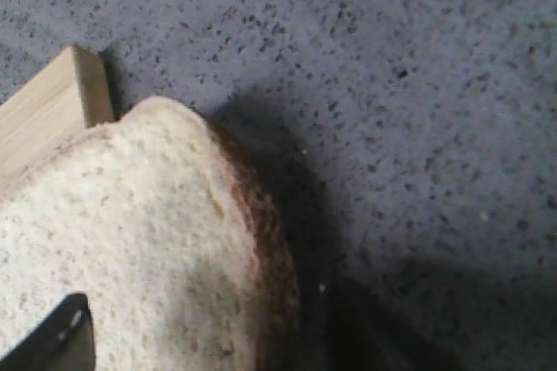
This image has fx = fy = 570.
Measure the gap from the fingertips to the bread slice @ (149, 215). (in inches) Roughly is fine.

approximately 2 inches

